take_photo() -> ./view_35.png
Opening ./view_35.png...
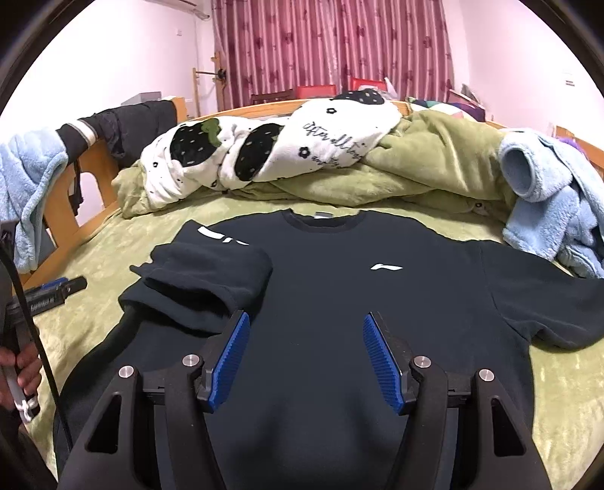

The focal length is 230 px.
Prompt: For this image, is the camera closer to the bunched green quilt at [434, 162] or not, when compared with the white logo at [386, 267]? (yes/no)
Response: no

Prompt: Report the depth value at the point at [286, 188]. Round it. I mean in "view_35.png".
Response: 0.55 m

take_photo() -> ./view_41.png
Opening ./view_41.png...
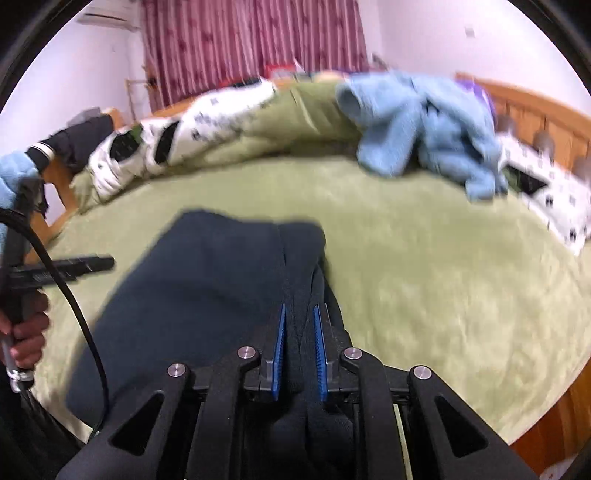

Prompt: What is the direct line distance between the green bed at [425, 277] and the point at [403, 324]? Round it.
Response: 0.08 m

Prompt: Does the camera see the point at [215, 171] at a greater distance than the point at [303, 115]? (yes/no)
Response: yes

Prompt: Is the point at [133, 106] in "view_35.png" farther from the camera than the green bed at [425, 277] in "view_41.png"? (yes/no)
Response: yes

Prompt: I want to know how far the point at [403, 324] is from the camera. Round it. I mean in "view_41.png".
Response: 0.21 m

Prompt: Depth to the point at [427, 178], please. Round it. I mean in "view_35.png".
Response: 0.42 m

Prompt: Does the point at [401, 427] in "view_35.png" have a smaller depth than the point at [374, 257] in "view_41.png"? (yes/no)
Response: yes

